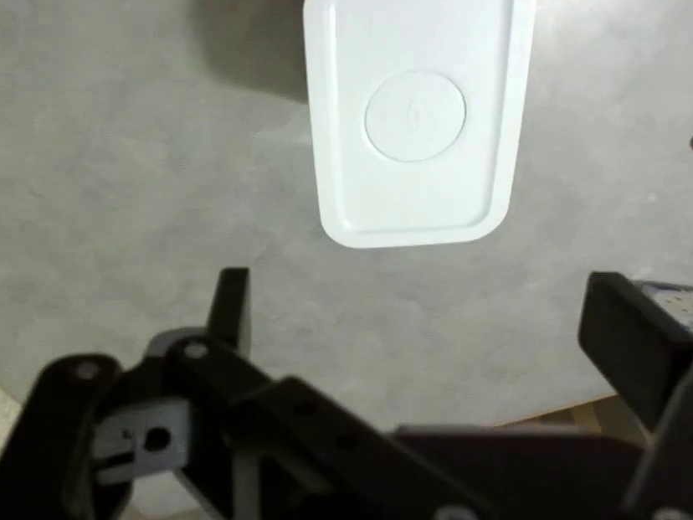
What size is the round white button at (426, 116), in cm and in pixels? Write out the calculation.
Actual size ≈ 5.0 cm
Opposite edges: (366, 116), (464, 116)
Size in pixels = 464 − 366 = 98 px
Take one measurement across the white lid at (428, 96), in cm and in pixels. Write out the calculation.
Actual size ≈ 10.5 cm
Opposite edges: (310, 104), (524, 90)
Size in pixels = √((524 − 310)² + (104 − 90)²) = 214 px
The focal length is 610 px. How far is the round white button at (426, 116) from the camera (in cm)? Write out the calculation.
Distance = focal length × actual size / size in pixels = 610 × 5.0 / 98 = 31.1 cm
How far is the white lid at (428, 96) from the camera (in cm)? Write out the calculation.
Distance = focal length × actual size / size in pixels = 610 × 10.5 / 214 = 29.9 cm
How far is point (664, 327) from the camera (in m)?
0.13
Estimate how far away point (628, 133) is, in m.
0.49
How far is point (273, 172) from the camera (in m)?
0.52
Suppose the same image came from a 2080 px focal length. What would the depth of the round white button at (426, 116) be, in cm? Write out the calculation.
Distance = focal length × actual size / size in pixels = 2080 × 5.0 / 98 = 106.1 cm
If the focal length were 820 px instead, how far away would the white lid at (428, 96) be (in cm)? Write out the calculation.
Distance = focal length × actual size / size in pixels = 820 × 10.5 / 214 = 40.2 cm
